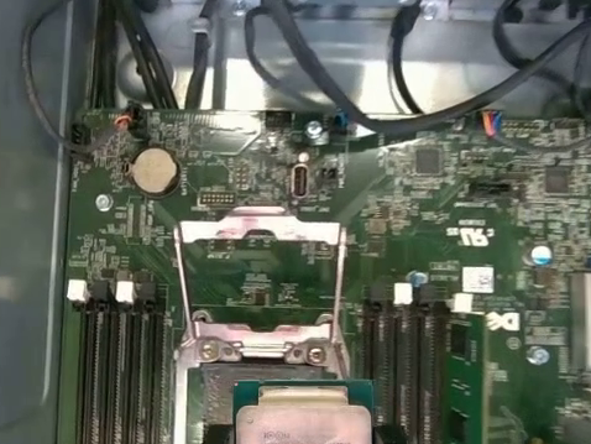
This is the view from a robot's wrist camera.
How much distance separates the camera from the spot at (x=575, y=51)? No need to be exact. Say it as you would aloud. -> Twenty-three centimetres
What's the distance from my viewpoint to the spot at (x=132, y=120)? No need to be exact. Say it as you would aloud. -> Twenty-one centimetres
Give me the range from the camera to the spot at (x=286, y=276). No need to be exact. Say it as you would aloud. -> Twenty-two centimetres
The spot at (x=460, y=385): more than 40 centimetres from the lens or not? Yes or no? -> No
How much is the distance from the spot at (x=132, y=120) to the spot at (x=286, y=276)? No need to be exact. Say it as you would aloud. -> Nine centimetres
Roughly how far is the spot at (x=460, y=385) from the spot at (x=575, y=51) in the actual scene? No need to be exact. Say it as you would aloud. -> Sixteen centimetres
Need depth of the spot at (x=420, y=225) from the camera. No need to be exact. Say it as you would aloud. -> Twenty-two centimetres
